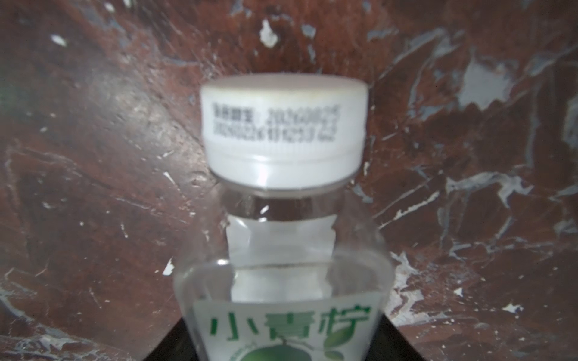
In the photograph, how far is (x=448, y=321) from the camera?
0.144m

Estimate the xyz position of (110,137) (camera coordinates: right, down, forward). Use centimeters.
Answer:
(-6.4, -1.6, 7.7)

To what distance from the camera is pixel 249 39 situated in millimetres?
64

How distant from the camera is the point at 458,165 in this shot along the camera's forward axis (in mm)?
88

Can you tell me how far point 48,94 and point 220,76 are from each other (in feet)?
0.194

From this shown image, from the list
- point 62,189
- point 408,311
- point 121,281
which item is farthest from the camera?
point 408,311

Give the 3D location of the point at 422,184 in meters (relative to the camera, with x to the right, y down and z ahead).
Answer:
(0.063, 0.001, 0.091)

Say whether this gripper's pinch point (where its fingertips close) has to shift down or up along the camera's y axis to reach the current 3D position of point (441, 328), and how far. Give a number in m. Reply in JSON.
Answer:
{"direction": "down", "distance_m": 0.050}

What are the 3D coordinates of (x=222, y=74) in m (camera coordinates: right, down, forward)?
(-0.020, -0.034, 0.069)

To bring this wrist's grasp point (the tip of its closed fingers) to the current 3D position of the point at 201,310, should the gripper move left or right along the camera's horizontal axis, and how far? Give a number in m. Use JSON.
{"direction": "left", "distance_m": 0.020}

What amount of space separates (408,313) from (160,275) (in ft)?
0.520

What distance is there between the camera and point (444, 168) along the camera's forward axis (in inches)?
3.47

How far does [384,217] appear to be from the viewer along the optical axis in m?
0.099

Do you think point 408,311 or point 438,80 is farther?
point 408,311

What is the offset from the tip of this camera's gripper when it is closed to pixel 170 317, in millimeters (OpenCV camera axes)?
(-69, 30, 35)

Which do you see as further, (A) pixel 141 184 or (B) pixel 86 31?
(A) pixel 141 184

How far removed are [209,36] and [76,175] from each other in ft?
0.249

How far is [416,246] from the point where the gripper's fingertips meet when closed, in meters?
0.077

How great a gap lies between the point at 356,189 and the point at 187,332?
80 millimetres

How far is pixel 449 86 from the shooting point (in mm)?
73

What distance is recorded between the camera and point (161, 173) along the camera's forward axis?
3.31 inches

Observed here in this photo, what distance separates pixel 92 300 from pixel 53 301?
0.022m

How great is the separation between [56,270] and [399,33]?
18.5 cm

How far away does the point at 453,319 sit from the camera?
143 millimetres

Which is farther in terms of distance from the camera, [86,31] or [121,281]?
[121,281]

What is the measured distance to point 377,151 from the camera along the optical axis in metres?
0.083

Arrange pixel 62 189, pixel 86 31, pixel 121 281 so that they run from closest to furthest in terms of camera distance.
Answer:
pixel 86 31, pixel 62 189, pixel 121 281
